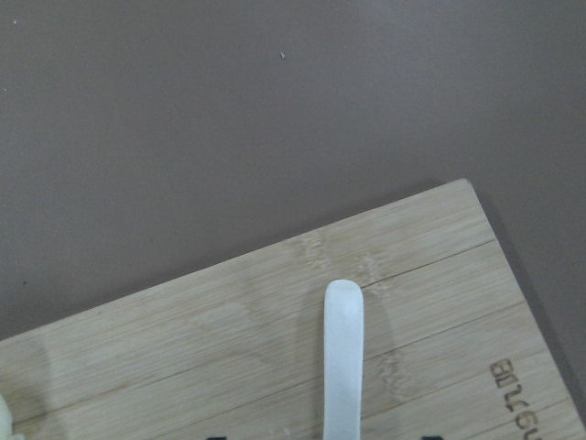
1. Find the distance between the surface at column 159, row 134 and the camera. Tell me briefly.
About 9.3 inches from the camera.
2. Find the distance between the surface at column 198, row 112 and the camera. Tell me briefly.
About 9.4 inches from the camera.
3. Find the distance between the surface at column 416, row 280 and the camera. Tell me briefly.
About 7.9 inches from the camera.
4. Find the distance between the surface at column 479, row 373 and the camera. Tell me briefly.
About 7.5 inches from the camera.
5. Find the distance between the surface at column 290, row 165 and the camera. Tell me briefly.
About 9.1 inches from the camera.
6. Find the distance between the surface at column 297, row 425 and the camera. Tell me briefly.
About 7.4 inches from the camera.
